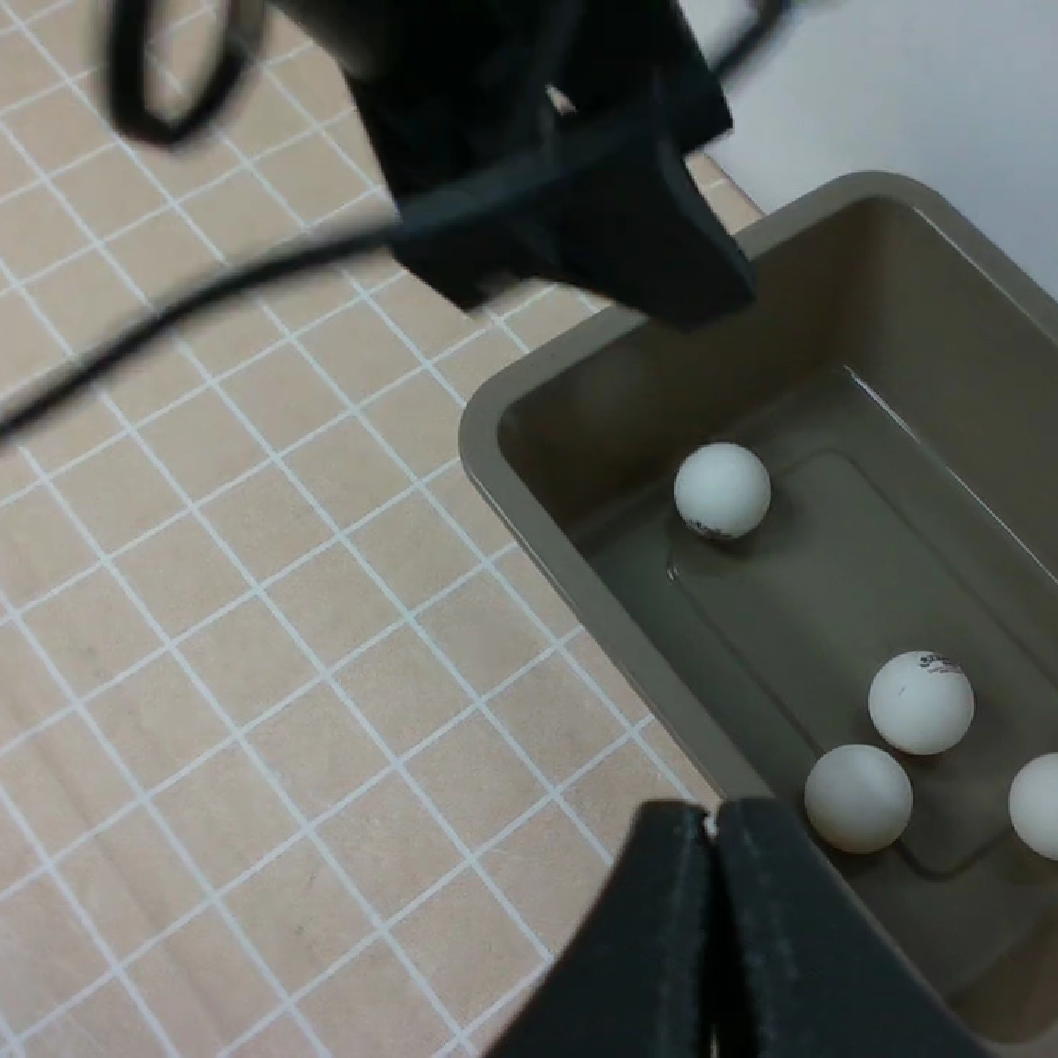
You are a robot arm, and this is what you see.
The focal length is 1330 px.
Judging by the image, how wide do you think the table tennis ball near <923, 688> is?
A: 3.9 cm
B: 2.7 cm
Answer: A
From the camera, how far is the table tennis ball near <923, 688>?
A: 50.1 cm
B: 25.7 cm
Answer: A
